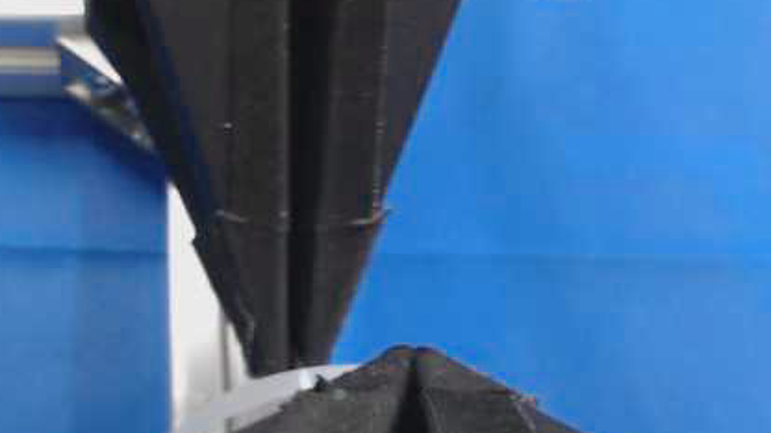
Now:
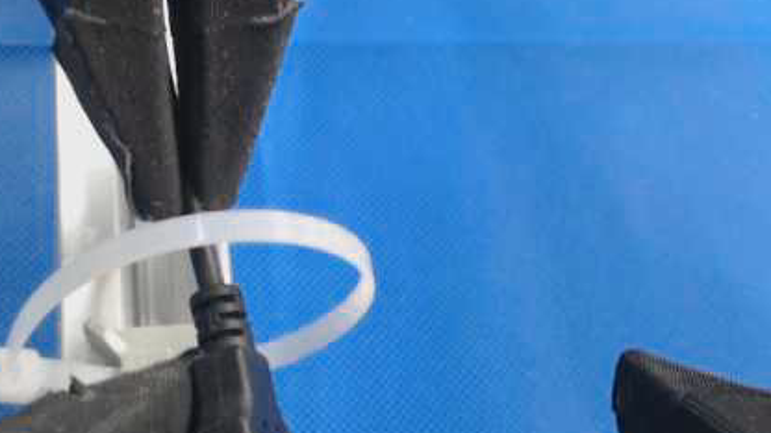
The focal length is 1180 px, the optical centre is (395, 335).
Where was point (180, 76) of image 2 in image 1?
[295, 264]
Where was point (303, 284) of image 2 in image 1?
out of view
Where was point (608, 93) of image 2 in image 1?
[625, 299]
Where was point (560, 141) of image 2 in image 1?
[585, 338]
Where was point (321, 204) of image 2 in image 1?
hidden
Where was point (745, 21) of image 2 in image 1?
[739, 242]
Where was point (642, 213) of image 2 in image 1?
[657, 399]
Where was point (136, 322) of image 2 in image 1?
out of view
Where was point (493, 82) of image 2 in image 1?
[527, 288]
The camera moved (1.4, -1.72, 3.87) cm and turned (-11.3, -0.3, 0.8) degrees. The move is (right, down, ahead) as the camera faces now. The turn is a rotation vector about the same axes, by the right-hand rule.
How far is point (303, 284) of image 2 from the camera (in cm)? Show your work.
In image 1: out of view, so can't triangulate
Depth ≈ 24.0 cm
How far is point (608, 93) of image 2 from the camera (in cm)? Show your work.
In image 1: (625, 299)
Lens distortion: small
With the camera's turn undone = (625, 299) rotated by (11.3, 0.3, -0.8) degrees = (635, 58)
Parallax in y = 58 − 93 = -35 px
Pixels from centre = 58 − 335 = -277 px
Depth = (focal length × move down − pixels from centre × move ahead) ÷ parallax = (1180 × (-1.72) − (-277) × 3.87) ÷ (-35) = (-2029.6 − (-1071.99)) ÷ (-35) = -957.61 ÷ (-35) = 27.4 cm
